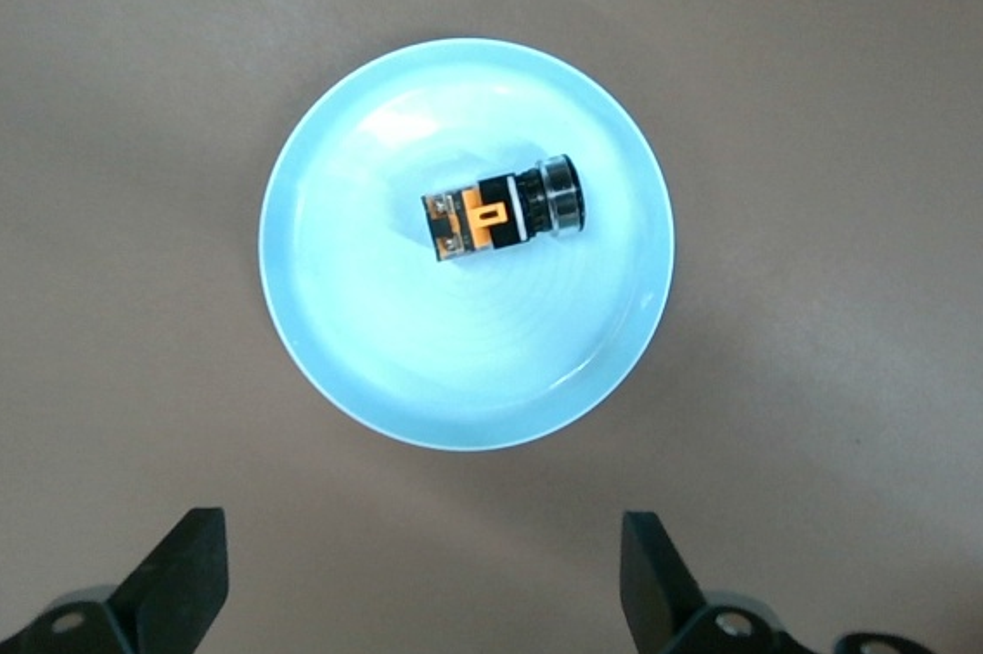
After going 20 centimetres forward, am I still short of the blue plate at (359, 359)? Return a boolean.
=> false
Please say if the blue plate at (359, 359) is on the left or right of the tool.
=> left
